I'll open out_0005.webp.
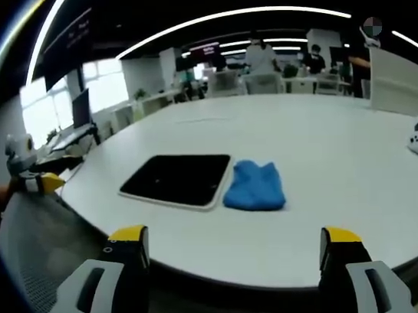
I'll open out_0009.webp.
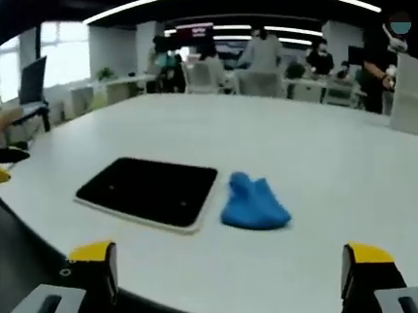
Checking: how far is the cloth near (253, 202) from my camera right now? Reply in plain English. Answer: Depth: 26.8 cm.
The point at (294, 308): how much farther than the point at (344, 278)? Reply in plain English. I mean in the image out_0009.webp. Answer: Looks like 7.0 cm.
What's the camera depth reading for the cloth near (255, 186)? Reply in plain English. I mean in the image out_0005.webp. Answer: 23.8 cm or so.
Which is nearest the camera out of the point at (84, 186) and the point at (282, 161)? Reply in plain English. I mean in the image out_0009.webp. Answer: It looks like the point at (84, 186) is nearer.
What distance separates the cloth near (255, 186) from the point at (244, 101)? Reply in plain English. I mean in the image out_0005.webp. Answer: 77.0 cm
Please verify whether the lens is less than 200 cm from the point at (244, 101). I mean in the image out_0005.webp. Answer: yes
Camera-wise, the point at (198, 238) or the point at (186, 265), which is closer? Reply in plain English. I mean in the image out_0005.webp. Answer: Pretty sure it's the point at (186, 265).
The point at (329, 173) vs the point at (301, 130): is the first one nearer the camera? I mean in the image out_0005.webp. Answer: yes
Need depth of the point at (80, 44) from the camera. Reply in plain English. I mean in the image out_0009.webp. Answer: It's 423.9 cm away.
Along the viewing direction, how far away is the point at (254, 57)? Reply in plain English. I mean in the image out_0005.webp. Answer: Approximately 209.7 cm.
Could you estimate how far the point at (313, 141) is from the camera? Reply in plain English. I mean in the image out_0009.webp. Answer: The depth is 51.6 cm.
